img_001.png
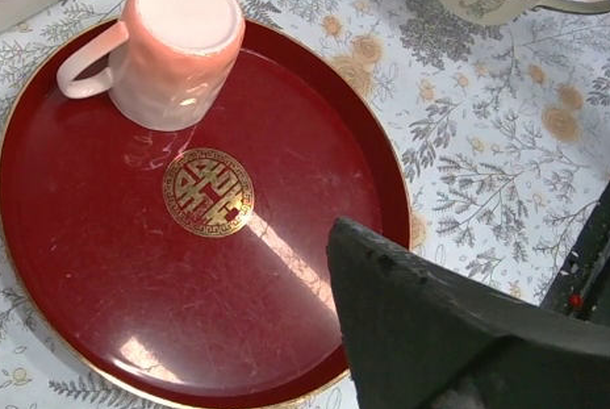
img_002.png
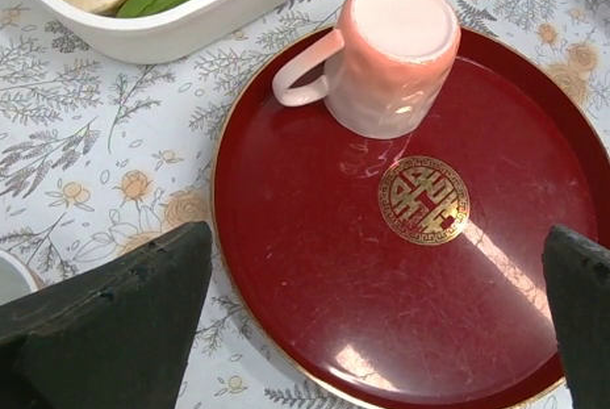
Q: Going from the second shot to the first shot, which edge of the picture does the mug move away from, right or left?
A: right
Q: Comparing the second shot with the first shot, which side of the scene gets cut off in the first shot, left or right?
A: left
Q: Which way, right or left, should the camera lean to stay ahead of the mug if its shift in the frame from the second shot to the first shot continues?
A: left
